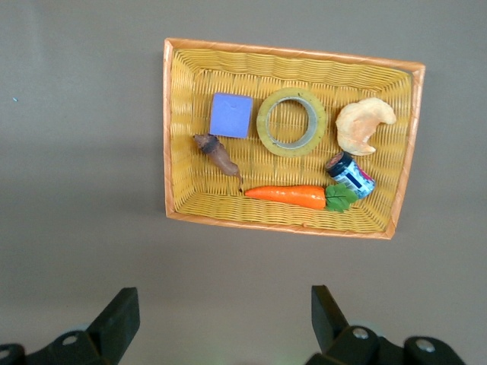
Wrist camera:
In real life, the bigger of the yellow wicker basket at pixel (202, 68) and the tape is the yellow wicker basket.
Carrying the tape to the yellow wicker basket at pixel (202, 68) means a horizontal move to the left in the frame.
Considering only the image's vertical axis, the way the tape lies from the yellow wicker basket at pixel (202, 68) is down.
